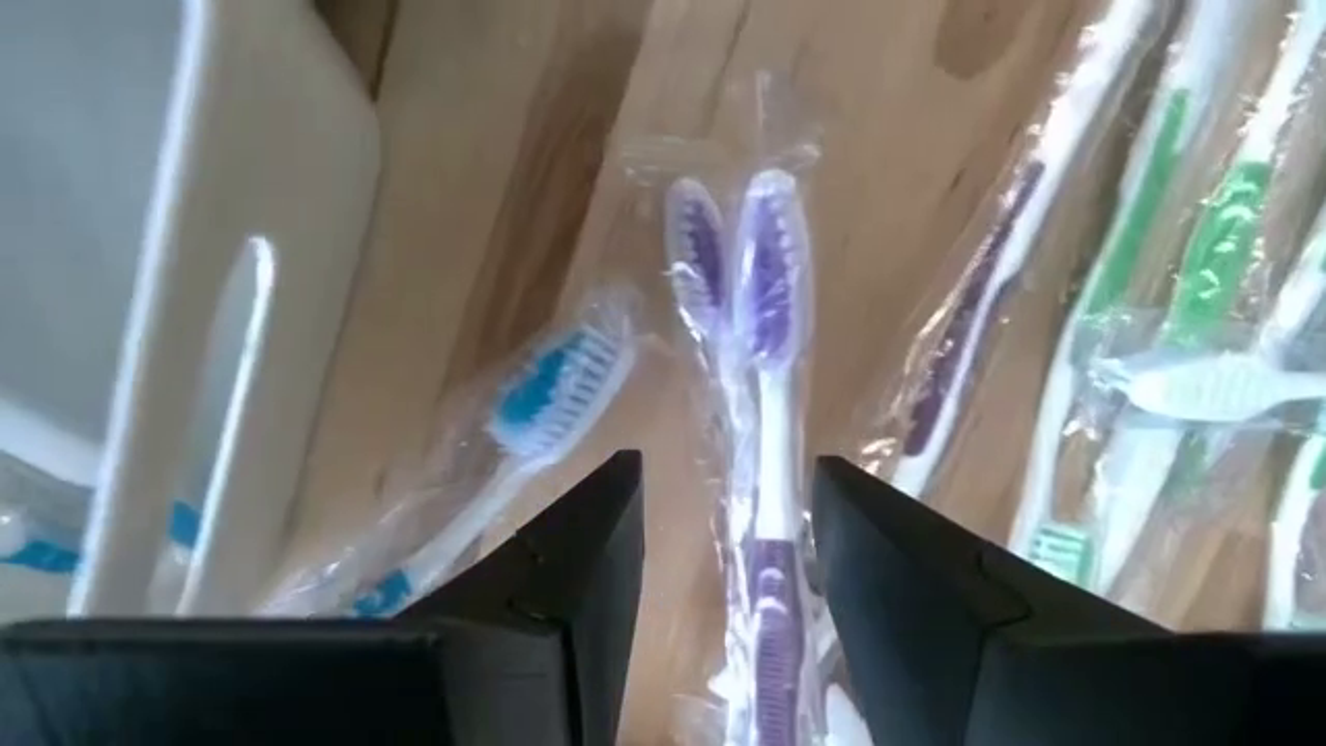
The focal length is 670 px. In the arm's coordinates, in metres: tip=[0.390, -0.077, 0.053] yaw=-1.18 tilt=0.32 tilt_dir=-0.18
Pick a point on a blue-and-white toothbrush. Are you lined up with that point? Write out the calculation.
Blue-and-white toothbrush: at (560, 394)
Where the gripper would land: (691, 459)
Gap right in the image ≈ -0.027 m
Gap up in the image ≈ 0.014 m
Image right, in the arm's axes = (cos(yaw), sin(yaw)) = (cos(-1.18), sin(-1.18)) = (0.381, -0.925)
Image up, in the arm's axes = (-sin(yaw), cos(yaw)) = (0.925, 0.381)
Move = gap right * image right + gap up * image up = -0.027 * (0.381, -0.925) + 0.014 * (0.925, 0.381) = (0.003, 0.030) m
Target = tip + move = (0.390, -0.077) + (0.003, 0.030) = (0.393, -0.047) m
Length of the move = sqrt(0.003^2 + 0.030^2) = 0.030 m
Lined up (within 0.02 m)? 0.030 >= 0.02, so no
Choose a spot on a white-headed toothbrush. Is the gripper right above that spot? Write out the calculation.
White-headed toothbrush: at (1111, 34)
Where the gripper would land: (691, 459)
Gap right in the image ≈ 0.088 m
Gap up in the image ≈ 0.088 m
Image right, in the arm's axes = (cos(yaw), sin(yaw)) = (cos(-1.18), sin(-1.18)) = (0.381, -0.925)
Image up, in the arm's axes = (-sin(yaw), cos(yaw)) = (0.925, 0.381)
Move = gap right * image right + gap up * image up = 0.088 * (0.381, -0.925) + 0.088 * (0.925, 0.381) = (0.115, -0.048) m
Target = tip + move = (0.390, -0.077) + (0.115, -0.048) = (0.505, -0.125) m
Length of the move = sqrt(0.115^2 + (-0.048)^2) = 0.125 m
Lined up (within 0.02 m)? 0.125 >= 0.02, so no
